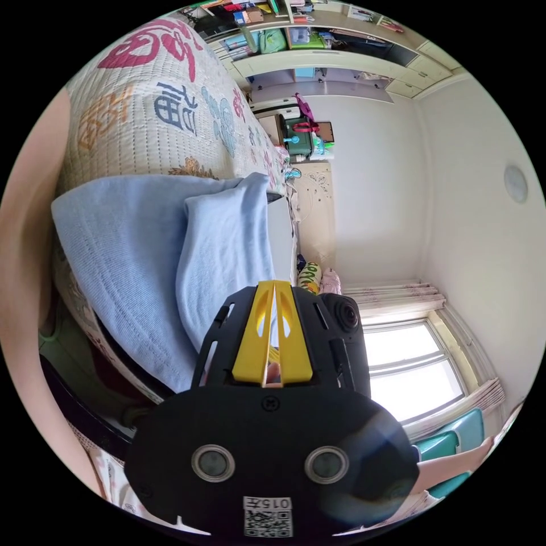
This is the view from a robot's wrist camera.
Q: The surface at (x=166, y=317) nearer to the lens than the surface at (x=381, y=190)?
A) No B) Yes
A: B
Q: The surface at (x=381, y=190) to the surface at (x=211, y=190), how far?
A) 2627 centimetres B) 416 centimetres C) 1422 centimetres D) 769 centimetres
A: B
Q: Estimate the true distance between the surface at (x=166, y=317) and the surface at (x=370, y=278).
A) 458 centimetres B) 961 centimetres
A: A
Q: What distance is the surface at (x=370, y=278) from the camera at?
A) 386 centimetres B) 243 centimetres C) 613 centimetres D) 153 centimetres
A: A
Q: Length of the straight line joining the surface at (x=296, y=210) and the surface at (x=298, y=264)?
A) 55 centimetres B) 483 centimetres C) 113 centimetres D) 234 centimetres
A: C
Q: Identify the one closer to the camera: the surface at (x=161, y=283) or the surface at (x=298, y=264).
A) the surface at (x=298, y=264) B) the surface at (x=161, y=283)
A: B
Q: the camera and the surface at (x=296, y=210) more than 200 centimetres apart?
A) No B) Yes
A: B
